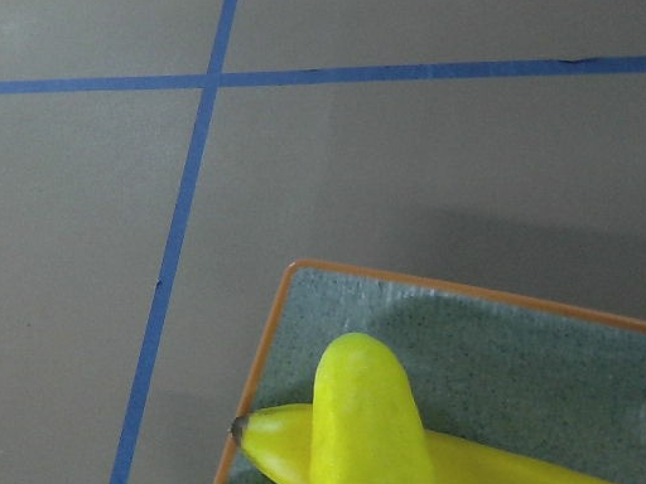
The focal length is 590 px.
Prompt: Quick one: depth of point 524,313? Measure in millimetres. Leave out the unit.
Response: 223

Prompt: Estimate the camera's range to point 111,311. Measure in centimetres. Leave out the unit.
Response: 34.0

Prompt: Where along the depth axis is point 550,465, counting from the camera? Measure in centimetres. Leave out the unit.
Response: 19.9

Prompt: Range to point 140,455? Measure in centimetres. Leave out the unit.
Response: 30.7

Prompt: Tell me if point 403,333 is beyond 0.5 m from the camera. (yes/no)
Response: no

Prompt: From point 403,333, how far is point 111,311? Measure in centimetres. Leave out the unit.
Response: 18.5

